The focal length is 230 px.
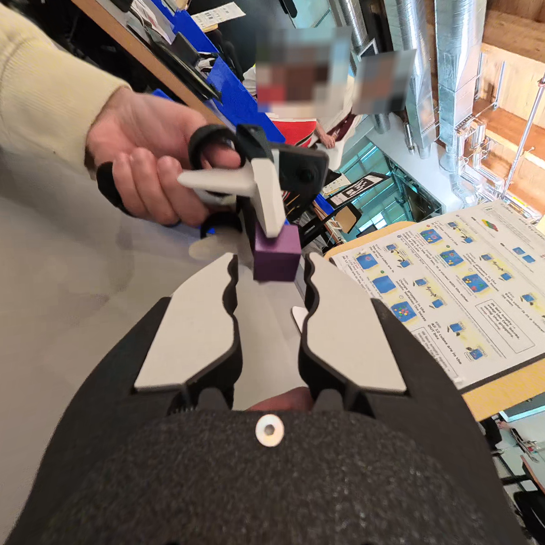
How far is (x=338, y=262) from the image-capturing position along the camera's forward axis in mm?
460

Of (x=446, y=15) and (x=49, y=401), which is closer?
(x=49, y=401)

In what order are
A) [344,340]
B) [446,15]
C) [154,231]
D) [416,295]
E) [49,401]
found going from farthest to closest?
[446,15]
[416,295]
[154,231]
[49,401]
[344,340]

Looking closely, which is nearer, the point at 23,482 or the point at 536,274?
the point at 23,482

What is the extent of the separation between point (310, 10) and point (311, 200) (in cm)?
431.2

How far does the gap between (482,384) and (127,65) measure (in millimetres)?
1072

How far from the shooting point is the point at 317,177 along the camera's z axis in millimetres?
242

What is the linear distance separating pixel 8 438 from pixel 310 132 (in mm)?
1446

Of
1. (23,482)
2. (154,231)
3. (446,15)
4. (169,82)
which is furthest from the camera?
(446,15)

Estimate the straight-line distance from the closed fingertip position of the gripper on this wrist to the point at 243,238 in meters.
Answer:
0.048

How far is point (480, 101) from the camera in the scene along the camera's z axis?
3.528 meters

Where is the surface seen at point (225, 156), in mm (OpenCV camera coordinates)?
(-31, -77, 152)

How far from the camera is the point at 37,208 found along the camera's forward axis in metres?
0.223

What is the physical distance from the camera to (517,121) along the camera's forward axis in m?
3.215

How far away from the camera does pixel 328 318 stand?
83 mm

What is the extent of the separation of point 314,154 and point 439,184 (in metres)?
5.891

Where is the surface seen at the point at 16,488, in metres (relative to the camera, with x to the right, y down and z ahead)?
(-0.140, 0.118, 0.125)

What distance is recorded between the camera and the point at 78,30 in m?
0.562

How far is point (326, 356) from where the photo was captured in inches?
2.73

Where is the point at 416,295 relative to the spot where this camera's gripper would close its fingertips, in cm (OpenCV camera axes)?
(25.5, 5.1, 26.1)

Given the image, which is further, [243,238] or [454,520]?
[243,238]

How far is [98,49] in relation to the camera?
1.978 ft

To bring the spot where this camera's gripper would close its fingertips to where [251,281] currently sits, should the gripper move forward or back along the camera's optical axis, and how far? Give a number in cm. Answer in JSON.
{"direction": "forward", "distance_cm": 30.7}

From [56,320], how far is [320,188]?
0.269 metres

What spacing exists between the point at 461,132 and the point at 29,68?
5.004 meters

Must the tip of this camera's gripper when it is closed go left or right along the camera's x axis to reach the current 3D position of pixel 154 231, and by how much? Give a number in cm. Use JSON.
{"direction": "left", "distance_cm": 17.0}

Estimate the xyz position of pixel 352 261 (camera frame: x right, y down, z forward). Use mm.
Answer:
(160, -22, 458)
